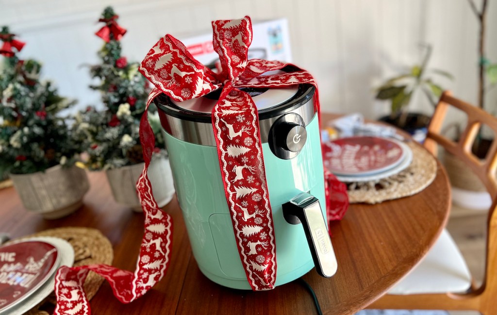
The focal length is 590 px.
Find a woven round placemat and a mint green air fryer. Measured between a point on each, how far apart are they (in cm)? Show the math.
Woven round placemat: pixel (83, 256), depth ≈ 106.1 cm
Mint green air fryer: pixel (281, 176), depth ≈ 82.9 cm
Gap in the image plane ≈ 37.1 cm
Depth gap = 106.1 − 82.9 = 23.2 cm
Straight-line distance = √(gap in the image plane² + depth gap²) = √(37.1² + 23.2²) = 43.8 cm
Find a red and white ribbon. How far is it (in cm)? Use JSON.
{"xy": [231, 163], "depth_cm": 80.3}
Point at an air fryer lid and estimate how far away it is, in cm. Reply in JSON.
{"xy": [201, 109], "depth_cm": 82.1}
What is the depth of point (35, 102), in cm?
112.9
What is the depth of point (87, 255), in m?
1.06
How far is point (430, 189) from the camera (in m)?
1.10
